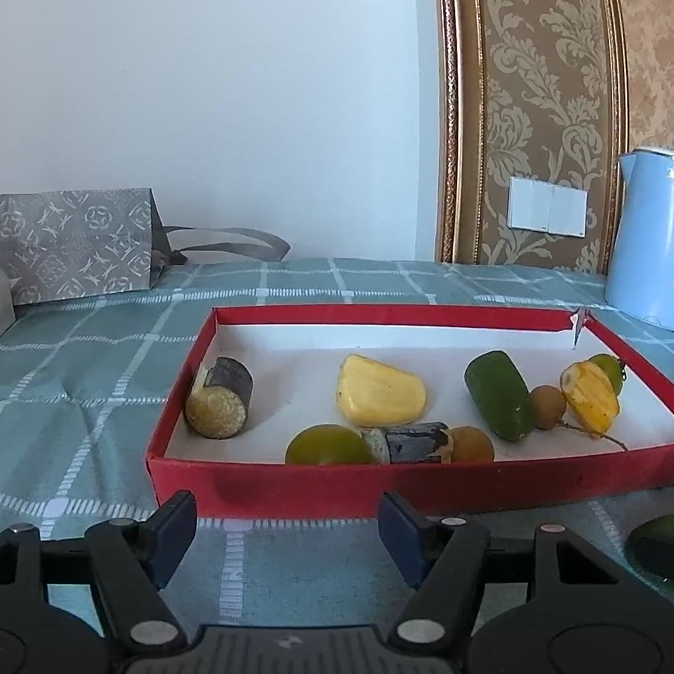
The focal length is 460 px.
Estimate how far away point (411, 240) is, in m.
0.78
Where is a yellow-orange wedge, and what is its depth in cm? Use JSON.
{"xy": [591, 395], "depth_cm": 22.9}
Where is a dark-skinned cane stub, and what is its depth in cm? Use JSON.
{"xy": [220, 399], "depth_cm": 23.4}
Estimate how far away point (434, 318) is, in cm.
34.2
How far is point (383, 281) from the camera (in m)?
0.52
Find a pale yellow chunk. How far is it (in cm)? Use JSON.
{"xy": [378, 392], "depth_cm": 24.6}
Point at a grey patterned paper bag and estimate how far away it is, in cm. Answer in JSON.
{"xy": [62, 246], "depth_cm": 45.3}
